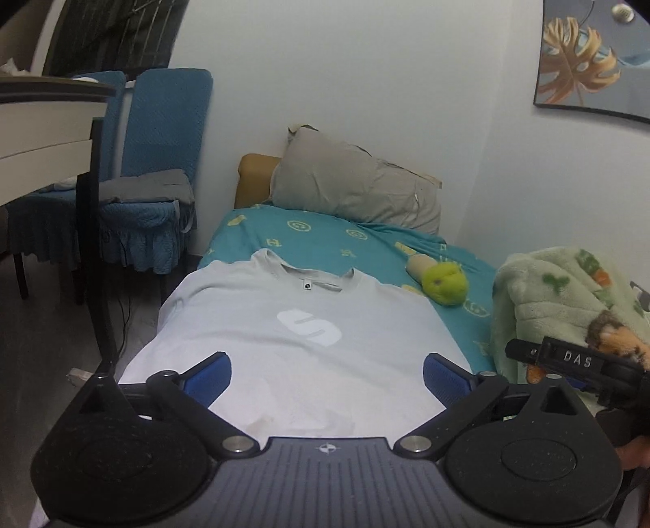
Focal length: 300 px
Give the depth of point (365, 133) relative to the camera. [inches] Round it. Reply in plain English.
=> The camera is separated from point (365, 133) by 48 in.
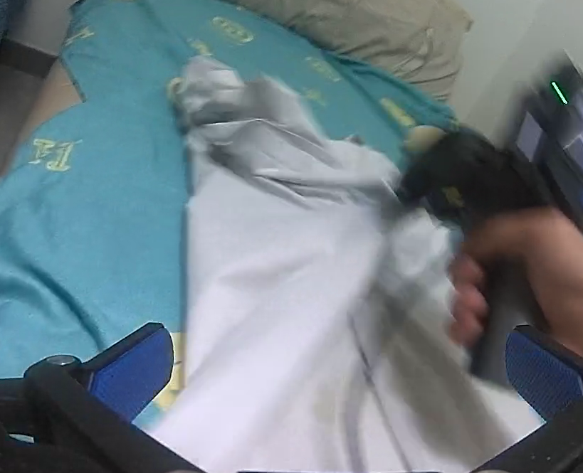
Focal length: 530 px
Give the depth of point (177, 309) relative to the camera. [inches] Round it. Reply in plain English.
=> The camera is separated from point (177, 309) by 13 in.
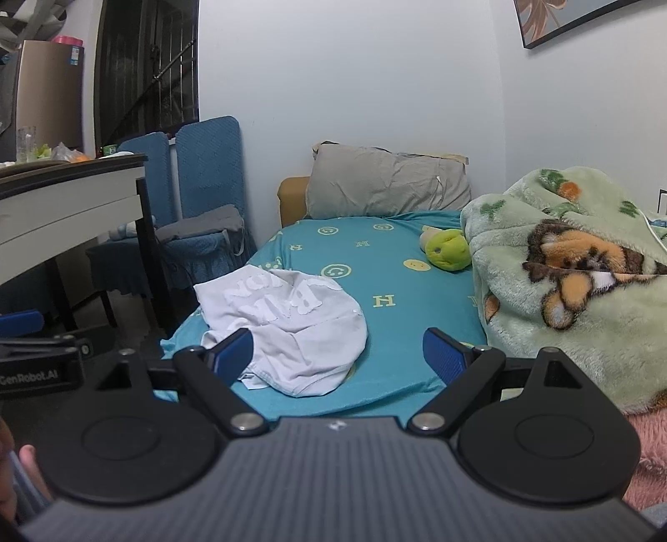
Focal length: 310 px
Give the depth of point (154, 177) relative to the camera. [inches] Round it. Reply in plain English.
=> The camera is separated from point (154, 177) by 57 in.
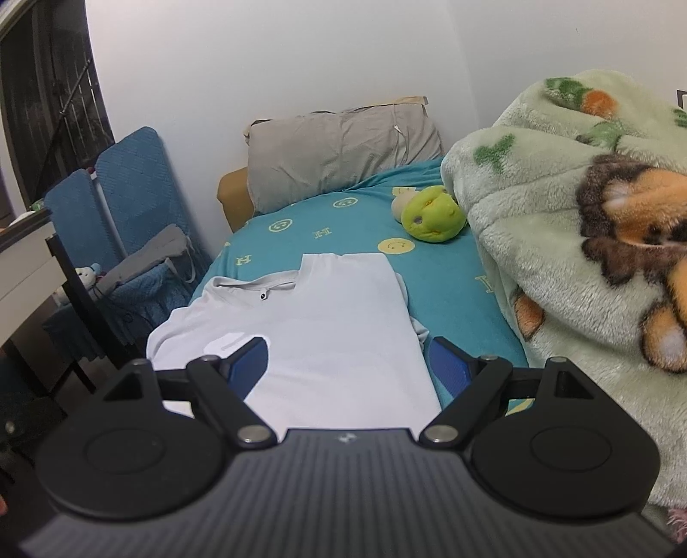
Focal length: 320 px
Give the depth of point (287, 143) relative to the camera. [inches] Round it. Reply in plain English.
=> The camera is separated from point (287, 143) by 41 in.
